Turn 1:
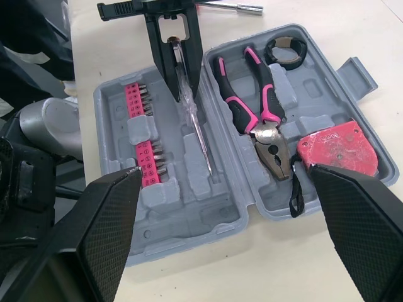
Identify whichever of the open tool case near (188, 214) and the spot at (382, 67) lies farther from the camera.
the spot at (382, 67)

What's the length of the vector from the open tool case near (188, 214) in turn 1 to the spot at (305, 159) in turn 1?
4 in

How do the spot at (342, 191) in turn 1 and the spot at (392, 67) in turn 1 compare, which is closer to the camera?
the spot at (342, 191) in turn 1

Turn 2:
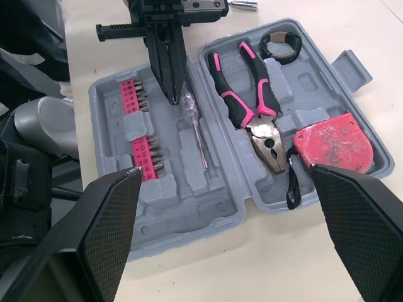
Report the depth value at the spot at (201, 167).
9 in

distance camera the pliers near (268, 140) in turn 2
9 in

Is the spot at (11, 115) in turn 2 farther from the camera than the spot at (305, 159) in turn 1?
yes

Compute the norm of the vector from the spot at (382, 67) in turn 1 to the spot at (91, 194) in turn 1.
13 in

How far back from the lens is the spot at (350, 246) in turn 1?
3 in

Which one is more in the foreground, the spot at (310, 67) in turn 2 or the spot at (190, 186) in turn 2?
the spot at (190, 186) in turn 2

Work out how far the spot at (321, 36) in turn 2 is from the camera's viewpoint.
12 in

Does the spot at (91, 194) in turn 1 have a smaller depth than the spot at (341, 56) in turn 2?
yes

